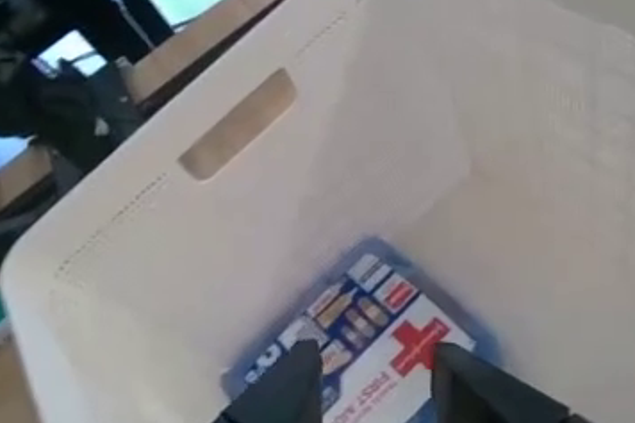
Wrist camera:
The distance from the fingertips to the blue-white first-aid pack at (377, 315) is 0.279 metres.
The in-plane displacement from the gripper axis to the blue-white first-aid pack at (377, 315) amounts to 0.020 metres to the right and 0.111 metres down.
